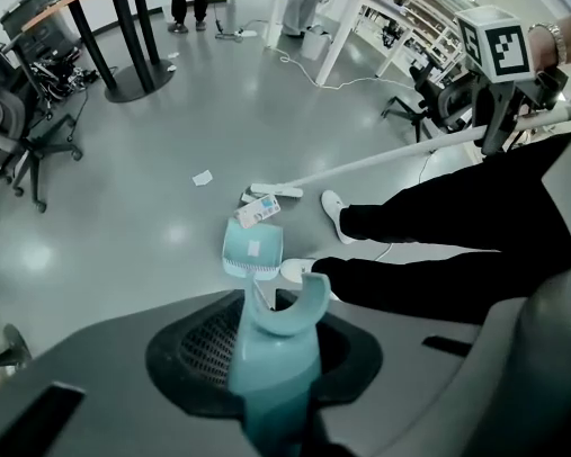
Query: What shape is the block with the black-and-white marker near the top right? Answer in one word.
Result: Cube
Query: Based on this photo, what's the distance between the pan at x=252, y=252 and point x=304, y=65? Roughly is fine.
Result: 1.66 metres
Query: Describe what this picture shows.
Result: A view down at a shiny grey floor shows a light blue dustpan, a broom and bits of litter, with someone in black trousers and white shoes standing nearby.
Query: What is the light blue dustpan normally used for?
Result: It is used for collecting dirt and litter swept up from the floor.
